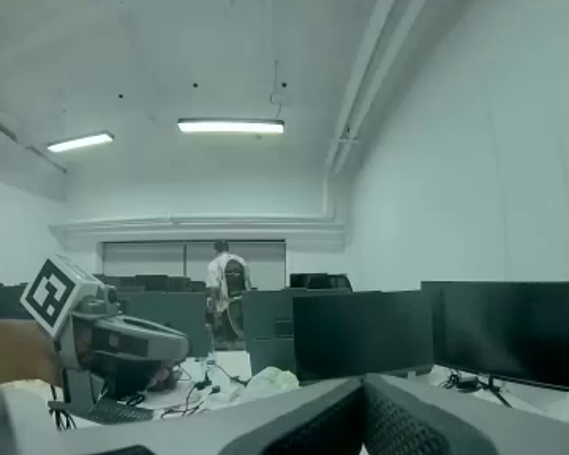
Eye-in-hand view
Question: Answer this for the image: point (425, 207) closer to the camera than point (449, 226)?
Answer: No

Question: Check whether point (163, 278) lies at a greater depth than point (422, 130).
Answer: Yes

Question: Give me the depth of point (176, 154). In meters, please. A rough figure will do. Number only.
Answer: 3.6

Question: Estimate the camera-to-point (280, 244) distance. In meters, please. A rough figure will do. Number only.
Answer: 3.8

